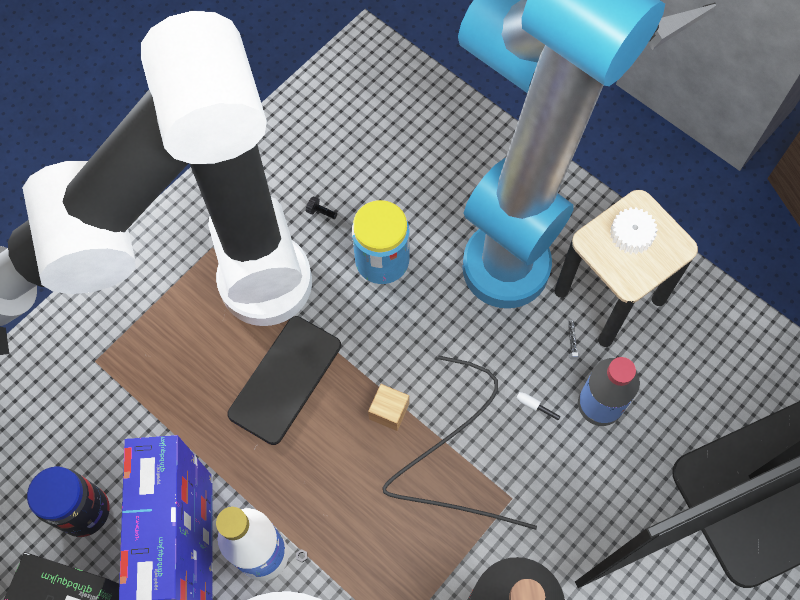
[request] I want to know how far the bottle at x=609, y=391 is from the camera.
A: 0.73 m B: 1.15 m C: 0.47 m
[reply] B
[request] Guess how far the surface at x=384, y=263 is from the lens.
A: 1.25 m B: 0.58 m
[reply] A
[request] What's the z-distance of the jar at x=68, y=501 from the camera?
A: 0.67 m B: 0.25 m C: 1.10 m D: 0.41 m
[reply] C
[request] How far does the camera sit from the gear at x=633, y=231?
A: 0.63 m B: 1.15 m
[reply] B
